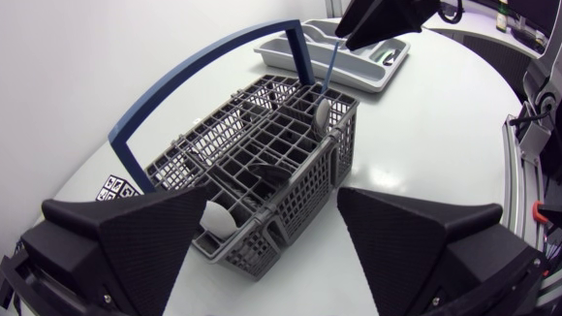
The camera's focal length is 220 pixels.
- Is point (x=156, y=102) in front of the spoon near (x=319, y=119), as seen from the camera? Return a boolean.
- true
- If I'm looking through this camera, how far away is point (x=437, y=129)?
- 31.9 cm
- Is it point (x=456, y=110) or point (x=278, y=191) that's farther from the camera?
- point (x=456, y=110)
